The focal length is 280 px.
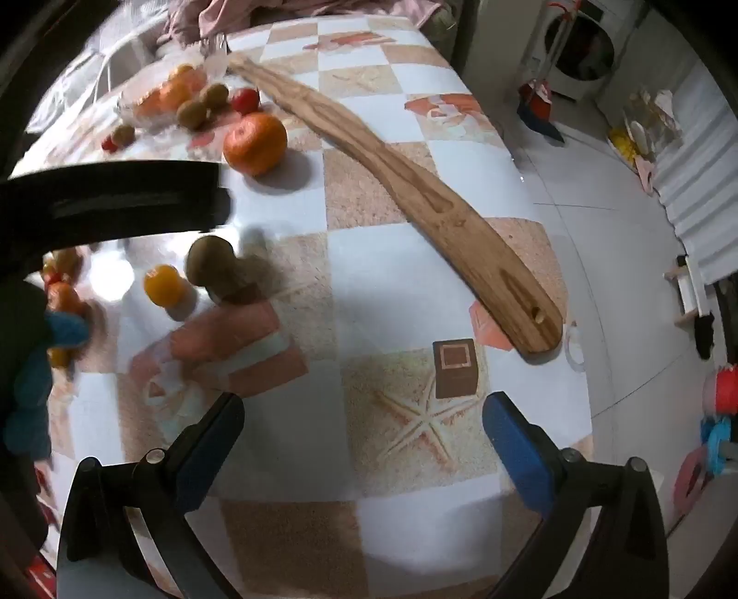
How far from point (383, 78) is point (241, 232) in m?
0.185

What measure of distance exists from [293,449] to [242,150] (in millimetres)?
150

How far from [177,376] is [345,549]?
11.3 cm

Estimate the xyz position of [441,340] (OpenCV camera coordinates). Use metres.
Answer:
(0.035, 0.011, 0.120)

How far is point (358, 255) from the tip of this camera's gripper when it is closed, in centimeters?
6.5

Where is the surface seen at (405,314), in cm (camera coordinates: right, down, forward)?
(1.9, 0.0, 12.4)

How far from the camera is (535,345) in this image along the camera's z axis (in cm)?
10.7

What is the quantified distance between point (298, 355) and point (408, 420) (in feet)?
0.177

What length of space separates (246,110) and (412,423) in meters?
0.236

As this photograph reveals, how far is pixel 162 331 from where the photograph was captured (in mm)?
122

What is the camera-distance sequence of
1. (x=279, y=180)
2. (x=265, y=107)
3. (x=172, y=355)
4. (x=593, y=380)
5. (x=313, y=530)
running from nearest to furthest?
(x=313, y=530), (x=172, y=355), (x=279, y=180), (x=265, y=107), (x=593, y=380)

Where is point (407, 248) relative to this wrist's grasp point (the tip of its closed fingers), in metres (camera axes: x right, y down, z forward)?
(0.021, -0.069, 0.004)

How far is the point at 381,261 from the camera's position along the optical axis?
0.432 feet

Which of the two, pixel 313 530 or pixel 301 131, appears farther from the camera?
pixel 301 131

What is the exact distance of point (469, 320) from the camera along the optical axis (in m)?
0.122

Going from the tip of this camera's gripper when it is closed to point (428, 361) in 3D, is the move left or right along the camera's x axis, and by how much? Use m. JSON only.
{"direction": "right", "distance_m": 0.027}

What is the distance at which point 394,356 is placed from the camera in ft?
0.390

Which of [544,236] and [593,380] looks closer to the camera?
[544,236]

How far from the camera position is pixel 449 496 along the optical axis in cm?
10.0

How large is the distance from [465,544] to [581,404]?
0.292 feet

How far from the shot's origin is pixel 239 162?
0.428 ft

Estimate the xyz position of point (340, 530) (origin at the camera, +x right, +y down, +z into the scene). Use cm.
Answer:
(-0.9, 9.4, 9.7)

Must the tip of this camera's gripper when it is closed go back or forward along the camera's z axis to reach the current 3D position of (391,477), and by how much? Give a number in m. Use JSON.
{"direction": "back", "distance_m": 0.025}

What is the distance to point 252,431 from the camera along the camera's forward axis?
110 millimetres

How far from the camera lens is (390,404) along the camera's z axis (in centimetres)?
11.3

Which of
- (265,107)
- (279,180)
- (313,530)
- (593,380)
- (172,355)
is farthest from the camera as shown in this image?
(593,380)

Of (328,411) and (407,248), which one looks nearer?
(328,411)
